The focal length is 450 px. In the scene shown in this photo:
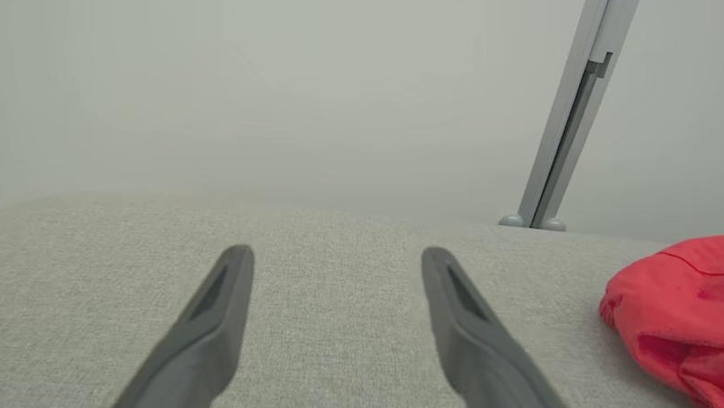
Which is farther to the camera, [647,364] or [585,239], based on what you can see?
[585,239]

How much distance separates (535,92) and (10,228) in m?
0.641

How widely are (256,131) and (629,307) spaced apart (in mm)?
561

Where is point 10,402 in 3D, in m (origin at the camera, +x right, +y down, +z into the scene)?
(-0.173, 0.097, 0.203)

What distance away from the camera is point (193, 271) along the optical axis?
31.0 cm

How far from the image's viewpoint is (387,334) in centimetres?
26.8

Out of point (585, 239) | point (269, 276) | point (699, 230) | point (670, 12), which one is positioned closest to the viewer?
point (269, 276)

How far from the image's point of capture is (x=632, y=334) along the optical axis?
243 mm

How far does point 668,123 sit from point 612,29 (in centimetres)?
17.1

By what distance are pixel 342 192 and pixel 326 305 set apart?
44.6cm

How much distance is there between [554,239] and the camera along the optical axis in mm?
421

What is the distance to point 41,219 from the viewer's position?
14.70 inches

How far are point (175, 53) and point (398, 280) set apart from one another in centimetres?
50.8

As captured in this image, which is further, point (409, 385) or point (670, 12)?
point (670, 12)

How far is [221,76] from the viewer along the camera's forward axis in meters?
0.649

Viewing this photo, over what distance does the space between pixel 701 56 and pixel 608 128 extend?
0.146 m

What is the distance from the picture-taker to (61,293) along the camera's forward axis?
27.9 centimetres

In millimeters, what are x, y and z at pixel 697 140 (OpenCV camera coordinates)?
(502, -95, 670)

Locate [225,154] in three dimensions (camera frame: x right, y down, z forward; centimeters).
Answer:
(-21.6, -7.8, 70.3)

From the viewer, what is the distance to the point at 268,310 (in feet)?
0.912

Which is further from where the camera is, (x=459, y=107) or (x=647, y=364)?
(x=459, y=107)

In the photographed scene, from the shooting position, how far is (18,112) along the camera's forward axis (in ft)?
2.234

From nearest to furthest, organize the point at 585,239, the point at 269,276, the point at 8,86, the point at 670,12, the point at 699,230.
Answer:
the point at 269,276, the point at 585,239, the point at 670,12, the point at 8,86, the point at 699,230
